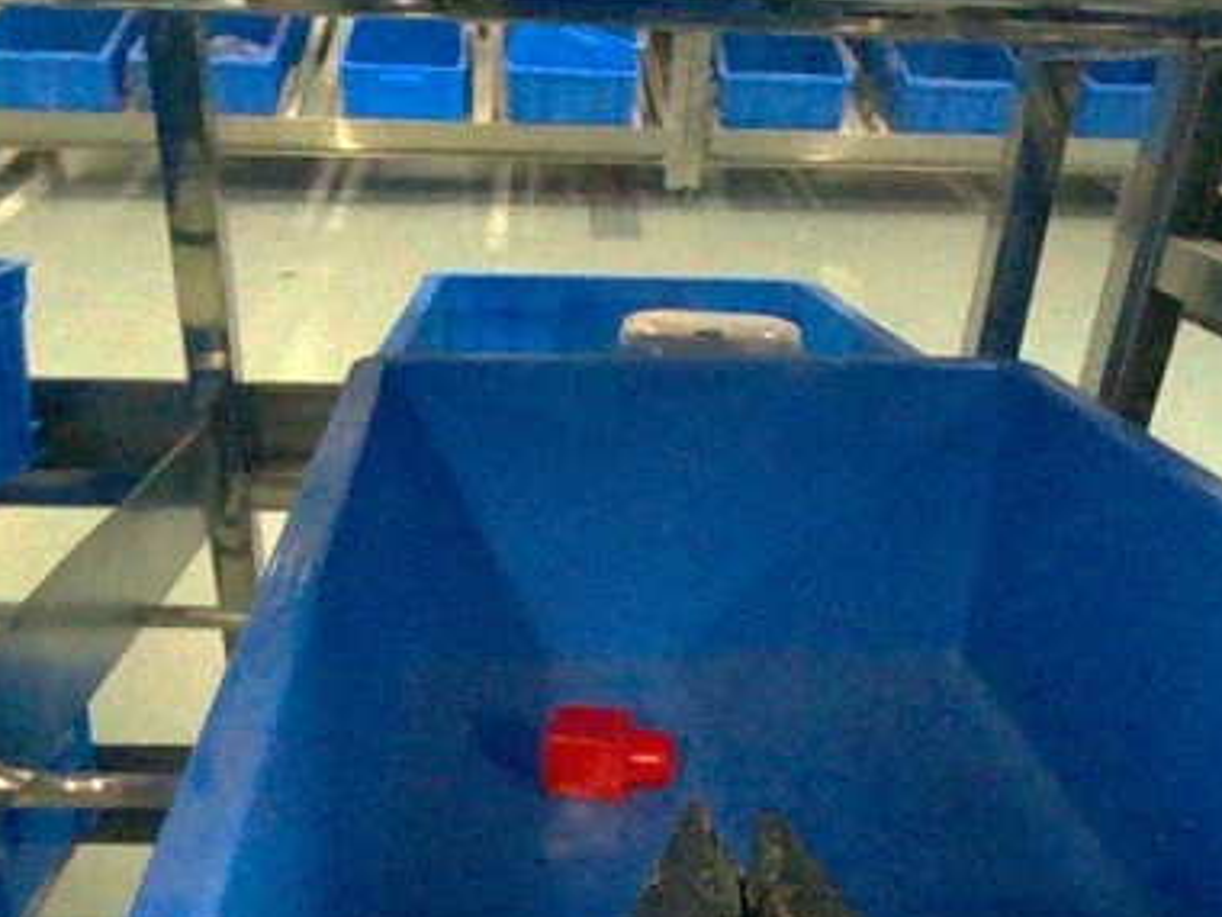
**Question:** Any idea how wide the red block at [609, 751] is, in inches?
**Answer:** Around 1.7 inches, I'd say.

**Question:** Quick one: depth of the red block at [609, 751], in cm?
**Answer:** That's 57.9 centimetres.

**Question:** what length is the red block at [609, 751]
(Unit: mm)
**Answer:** Around 62 millimetres, longest side.

